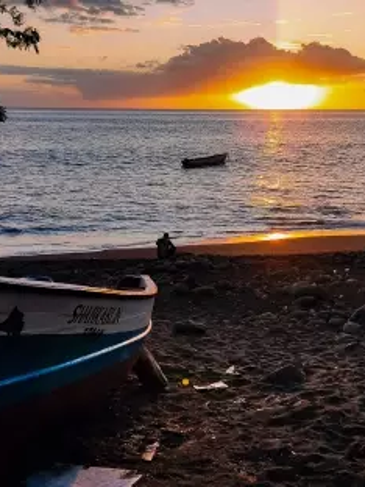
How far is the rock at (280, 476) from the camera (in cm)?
632.0
